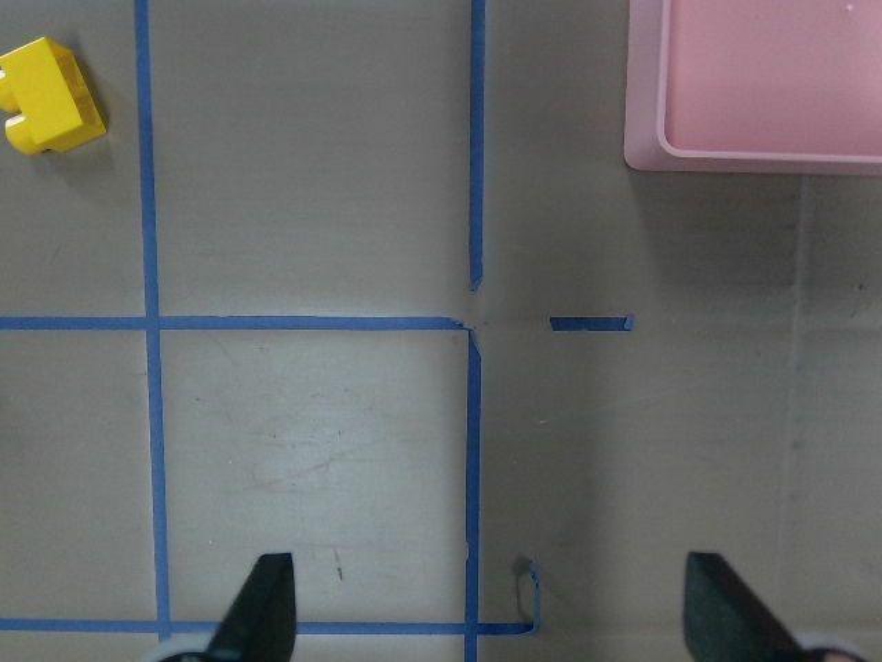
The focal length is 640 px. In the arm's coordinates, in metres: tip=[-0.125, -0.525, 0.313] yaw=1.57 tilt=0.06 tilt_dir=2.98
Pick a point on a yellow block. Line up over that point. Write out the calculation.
Yellow block: at (48, 93)
Where the gripper would land: (461, 388)
Offset right in the picture ≈ -0.275 m
Offset up in the picture ≈ 0.213 m
Picture right, in the arm's axes = (cos(yaw), sin(yaw)) = (cos(1.57), sin(1.57)) = (0.001, 1.000)
Picture up, in the arm's axes = (-sin(yaw), cos(yaw)) = (-1.000, 0.001)
Move = offset right * picture right + offset up * picture up = -0.275 * (0.001, 1.000) + 0.213 * (-1.000, 0.001) = (-0.213, -0.275) m
New position = tip + move = (-0.125, -0.525) + (-0.213, -0.275) = (-0.338, -0.800) m
Length of the move = sqrt((-0.213)^2 + (-0.275)^2) = 0.348 m
Lined up before the move (within 0.02 m)? 0.348 >= 0.02, so no
